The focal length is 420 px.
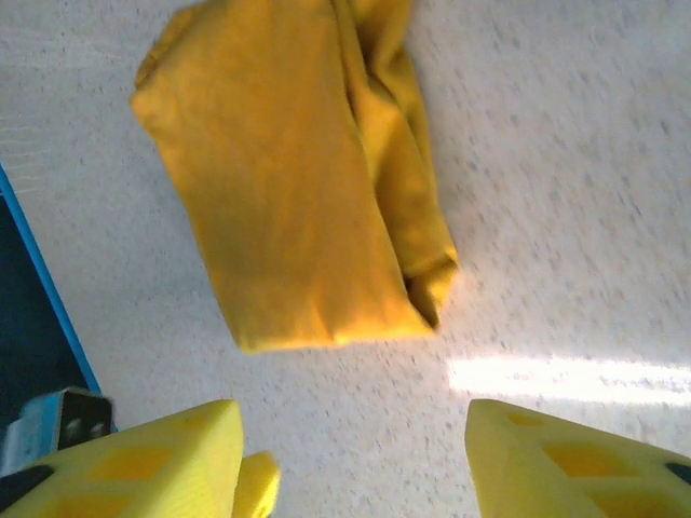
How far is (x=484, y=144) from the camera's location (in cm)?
20.0

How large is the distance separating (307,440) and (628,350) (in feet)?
0.85

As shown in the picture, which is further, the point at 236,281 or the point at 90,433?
the point at 236,281

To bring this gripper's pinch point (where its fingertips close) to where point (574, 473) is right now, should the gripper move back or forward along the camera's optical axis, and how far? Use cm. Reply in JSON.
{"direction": "back", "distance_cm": 2.1}

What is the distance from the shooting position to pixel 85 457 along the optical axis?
6.6 cm

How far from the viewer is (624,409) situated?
20.1cm

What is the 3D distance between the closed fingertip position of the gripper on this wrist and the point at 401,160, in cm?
13.4

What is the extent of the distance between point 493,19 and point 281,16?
9.7cm

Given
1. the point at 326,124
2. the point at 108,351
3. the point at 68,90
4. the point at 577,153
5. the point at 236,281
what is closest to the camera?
the point at 577,153

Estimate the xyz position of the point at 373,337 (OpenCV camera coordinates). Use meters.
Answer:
(0.013, 0.037, 0.210)

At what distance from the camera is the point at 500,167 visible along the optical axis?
0.20 m

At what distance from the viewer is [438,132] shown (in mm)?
210

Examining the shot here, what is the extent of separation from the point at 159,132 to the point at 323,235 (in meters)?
0.16

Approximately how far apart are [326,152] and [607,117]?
12.0 cm

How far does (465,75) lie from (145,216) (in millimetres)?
317

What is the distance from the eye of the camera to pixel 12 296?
2.018 feet

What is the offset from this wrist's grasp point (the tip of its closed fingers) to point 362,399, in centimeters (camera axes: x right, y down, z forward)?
(0.9, 6.3, 21.0)

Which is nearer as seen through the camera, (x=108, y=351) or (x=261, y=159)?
(x=261, y=159)

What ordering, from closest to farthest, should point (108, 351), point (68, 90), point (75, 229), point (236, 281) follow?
point (236, 281) → point (68, 90) → point (75, 229) → point (108, 351)

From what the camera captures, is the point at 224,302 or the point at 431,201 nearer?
the point at 431,201

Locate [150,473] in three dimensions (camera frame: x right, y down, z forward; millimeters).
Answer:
(-30, 32, 64)

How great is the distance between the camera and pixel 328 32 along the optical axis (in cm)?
18.5

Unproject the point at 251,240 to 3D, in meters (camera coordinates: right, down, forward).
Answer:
(-0.060, -0.015, 0.266)

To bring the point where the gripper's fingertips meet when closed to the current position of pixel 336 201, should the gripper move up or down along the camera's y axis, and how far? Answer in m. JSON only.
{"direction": "up", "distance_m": 0.065}

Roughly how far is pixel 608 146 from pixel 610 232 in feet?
0.12

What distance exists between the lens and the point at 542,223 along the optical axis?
19.6cm

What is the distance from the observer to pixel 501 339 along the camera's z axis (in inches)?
8.92
